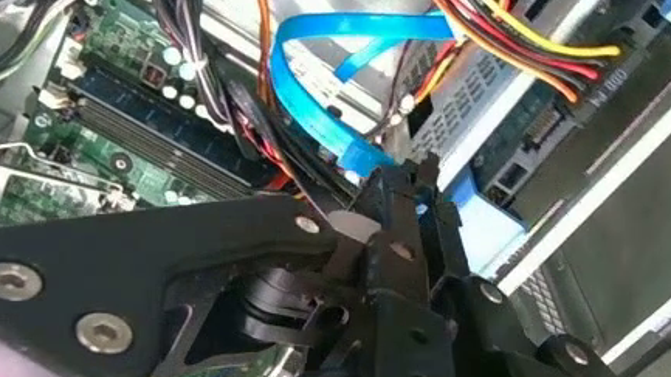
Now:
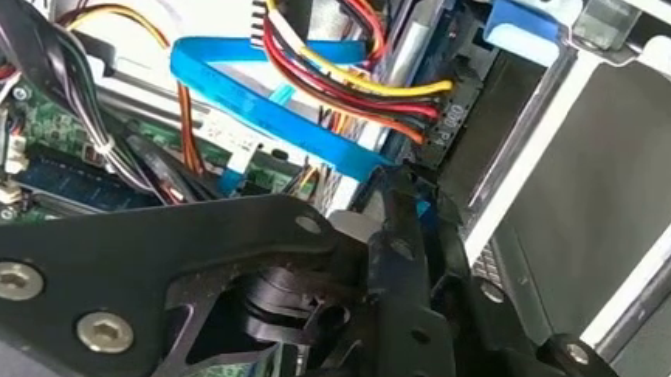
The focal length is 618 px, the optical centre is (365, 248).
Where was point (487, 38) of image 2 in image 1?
[666, 14]
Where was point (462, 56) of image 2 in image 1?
[628, 28]
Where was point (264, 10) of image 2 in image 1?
out of view
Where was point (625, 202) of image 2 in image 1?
out of view
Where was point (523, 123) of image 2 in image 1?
[659, 102]
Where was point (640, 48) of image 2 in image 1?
out of view
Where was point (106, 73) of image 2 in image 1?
out of view
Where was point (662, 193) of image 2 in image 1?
out of view
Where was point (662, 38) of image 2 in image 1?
out of view
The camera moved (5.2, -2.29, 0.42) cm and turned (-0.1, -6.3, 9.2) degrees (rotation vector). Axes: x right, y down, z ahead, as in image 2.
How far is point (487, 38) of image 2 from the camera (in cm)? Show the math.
Same point in image 1: (666, 14)
Lens distortion: small
With the camera's turn undone = (666, 14) rotated by (0.1, 6.3, -9.2) degrees = (710, -55)
Shift in x = 710 - 487 = 223 px
Pixels from centre = 710 - 365 = 345 px
Depth = (focal length · move right - pixels from centre · move ahead) / shift = (618 · 5.2 - 345 · 0.42) / 223 = (3213.6 - 144.9) / 223 = 3068.7 / 223 = 13.8 cm
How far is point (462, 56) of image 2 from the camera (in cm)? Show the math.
Same point in image 1: (628, 28)
Lens distortion: small
With the camera's turn undone = (628, 28) rotated by (0.1, 6.3, -9.2) degrees = (671, -32)
Shift in x = 671 - 462 = 209 px
Pixels from centre = 671 - 365 = 306 px
Depth = (focal length · move right - pixels from centre · move ahead) / shift = (618 · 5.2 - 306 · 0.42) / 209 = (3213.6 - 128.52) / 209 = 3085.08 / 209 = 14.8 cm
